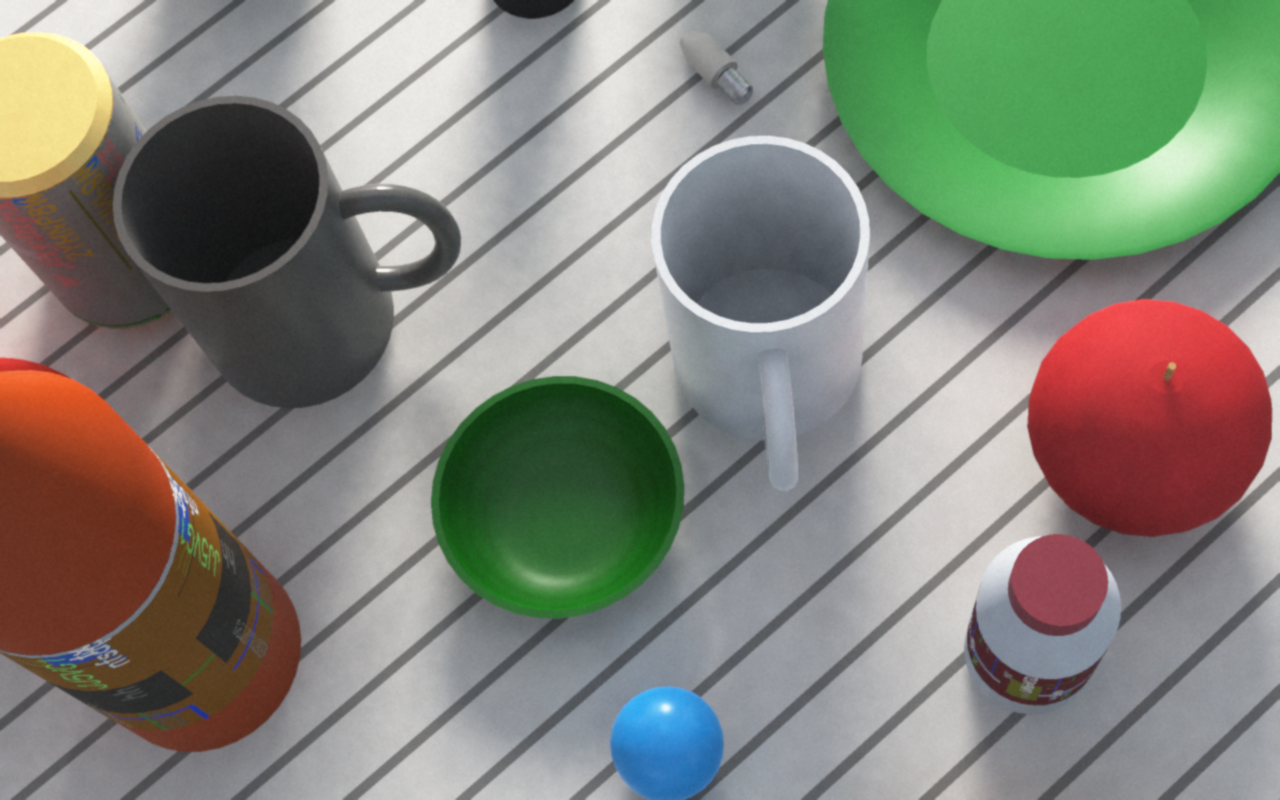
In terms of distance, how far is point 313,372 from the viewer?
718 millimetres

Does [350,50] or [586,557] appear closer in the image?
[586,557]

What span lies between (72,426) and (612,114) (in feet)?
1.054

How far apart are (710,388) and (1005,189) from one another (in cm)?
15.0

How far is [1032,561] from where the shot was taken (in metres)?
0.601

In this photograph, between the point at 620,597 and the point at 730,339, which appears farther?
the point at 620,597

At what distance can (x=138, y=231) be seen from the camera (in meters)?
0.673

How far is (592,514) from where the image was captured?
28.12 inches

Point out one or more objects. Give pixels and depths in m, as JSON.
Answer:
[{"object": "can", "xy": [69, 178], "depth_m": 0.655}, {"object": "bowl", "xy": [557, 497], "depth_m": 0.718}]

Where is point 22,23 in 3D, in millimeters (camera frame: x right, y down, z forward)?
(-267, -163, 822)

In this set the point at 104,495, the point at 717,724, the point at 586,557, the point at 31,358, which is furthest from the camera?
the point at 31,358

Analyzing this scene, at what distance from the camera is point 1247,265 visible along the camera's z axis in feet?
2.402

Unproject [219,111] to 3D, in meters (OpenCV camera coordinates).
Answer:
(-0.149, -0.102, 0.673)

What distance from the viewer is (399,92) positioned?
79.3 cm

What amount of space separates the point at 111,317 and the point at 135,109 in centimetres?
10.4

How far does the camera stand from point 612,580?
697mm

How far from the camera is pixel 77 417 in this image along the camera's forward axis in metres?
0.527

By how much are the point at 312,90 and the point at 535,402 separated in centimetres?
18.2
